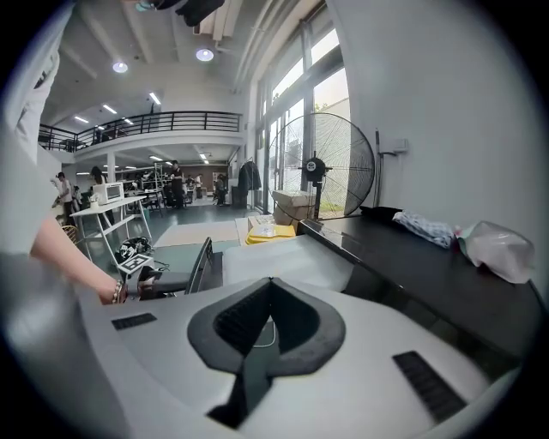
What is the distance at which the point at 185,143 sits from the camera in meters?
4.32

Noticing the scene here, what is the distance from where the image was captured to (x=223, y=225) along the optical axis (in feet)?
9.62

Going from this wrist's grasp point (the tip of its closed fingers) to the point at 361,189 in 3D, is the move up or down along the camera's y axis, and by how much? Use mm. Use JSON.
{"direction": "up", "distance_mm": 233}

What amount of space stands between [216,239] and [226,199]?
3.33 m

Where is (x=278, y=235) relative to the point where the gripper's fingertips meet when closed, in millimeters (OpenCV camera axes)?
(62, 104, 877)

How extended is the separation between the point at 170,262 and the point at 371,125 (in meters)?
2.52

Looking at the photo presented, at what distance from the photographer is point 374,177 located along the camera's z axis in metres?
0.69

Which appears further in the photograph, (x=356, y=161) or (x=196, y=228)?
(x=196, y=228)

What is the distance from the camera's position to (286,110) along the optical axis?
2.31m

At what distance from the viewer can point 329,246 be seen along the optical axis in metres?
0.24

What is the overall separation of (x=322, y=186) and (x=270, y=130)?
3.11 metres

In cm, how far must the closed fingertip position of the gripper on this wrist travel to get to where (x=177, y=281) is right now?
18.6

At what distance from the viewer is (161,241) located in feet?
6.28

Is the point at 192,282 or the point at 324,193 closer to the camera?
the point at 192,282

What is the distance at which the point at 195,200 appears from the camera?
4.99 m

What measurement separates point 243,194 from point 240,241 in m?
2.61

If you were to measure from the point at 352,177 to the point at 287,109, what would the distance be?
94.76 inches

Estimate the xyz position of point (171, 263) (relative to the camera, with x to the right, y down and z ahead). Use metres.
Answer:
(-1.319, 0.643, 1.399)

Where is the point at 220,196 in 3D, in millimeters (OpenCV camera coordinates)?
(-2084, -743, 5043)

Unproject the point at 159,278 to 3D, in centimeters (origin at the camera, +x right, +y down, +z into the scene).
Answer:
(-20.3, 11.6, 17.9)

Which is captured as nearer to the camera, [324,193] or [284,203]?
[324,193]

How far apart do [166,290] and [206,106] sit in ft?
21.91

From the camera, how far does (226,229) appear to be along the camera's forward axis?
268.8 cm

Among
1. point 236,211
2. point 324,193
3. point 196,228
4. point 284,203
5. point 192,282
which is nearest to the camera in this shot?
point 192,282

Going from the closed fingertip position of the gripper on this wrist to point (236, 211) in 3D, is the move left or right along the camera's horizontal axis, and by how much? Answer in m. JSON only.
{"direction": "left", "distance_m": 1.161}

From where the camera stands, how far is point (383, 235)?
0.26 meters

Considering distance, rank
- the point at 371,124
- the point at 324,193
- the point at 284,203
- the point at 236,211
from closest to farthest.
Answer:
the point at 371,124 < the point at 324,193 < the point at 284,203 < the point at 236,211
